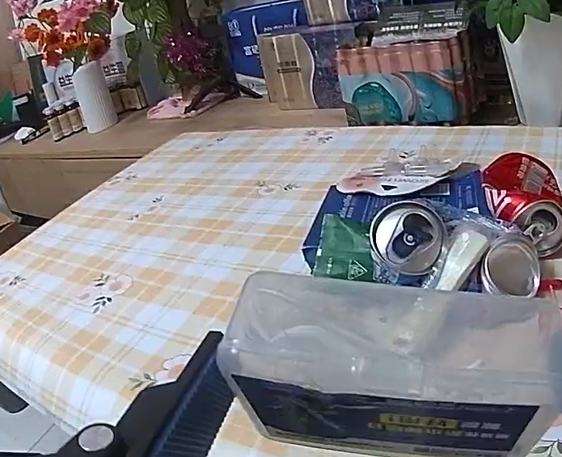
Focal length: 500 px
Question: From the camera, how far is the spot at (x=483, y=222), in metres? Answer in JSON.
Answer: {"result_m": 0.335}

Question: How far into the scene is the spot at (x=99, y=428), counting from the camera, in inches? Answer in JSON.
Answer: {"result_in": 3.2}

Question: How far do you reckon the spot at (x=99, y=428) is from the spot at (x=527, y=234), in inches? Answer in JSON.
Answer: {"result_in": 14.2}

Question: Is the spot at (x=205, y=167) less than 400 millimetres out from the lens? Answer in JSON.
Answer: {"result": false}

